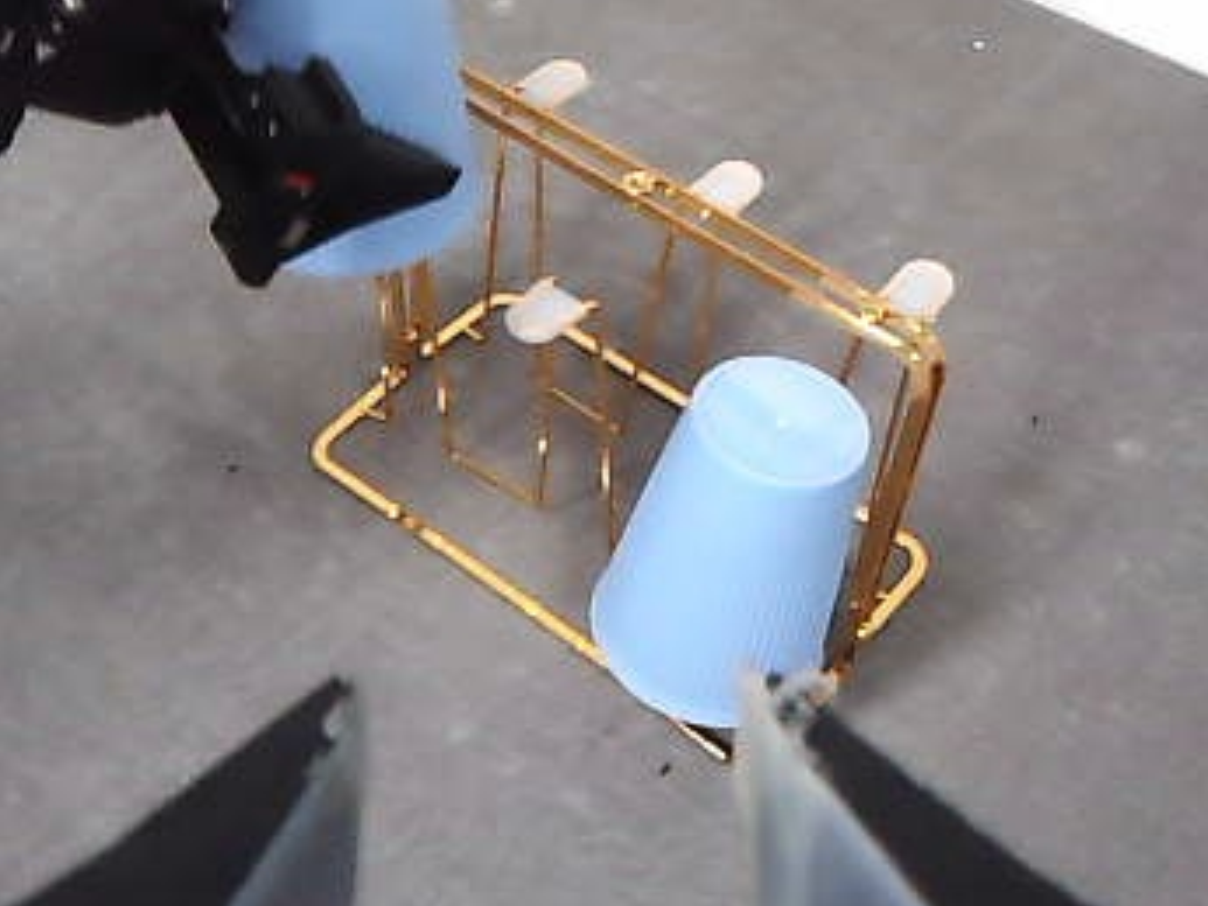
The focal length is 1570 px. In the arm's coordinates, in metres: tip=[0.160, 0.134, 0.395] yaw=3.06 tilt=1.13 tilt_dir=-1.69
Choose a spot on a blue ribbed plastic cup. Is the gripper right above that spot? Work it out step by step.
Blue ribbed plastic cup: at (719, 589)
Where the gripper would land: below the picture
Gap right in the picture: about 0.066 m
Gap up in the picture: about 0.220 m
Picture right, in the arm's axes = (cos(yaw), sin(yaw)) = (cos(3.06), sin(3.06)) = (-0.997, 0.082)
Picture up, in the arm's axes = (-sin(yaw), cos(yaw)) = (-0.082, -0.997)
Move = gap right * picture right + gap up * picture up = 0.066 * (-0.997, 0.082) + 0.220 * (-0.082, -0.997) = (-0.084, -0.214) m
New position = tip + move = (0.160, 0.134) + (-0.084, -0.214) = (0.076, -0.080) m
Distance to move = sqrt((-0.084)^2 + (-0.214)^2) = 0.230 m
Lined up (within 0.02 m)? 0.230 >= 0.02, so no
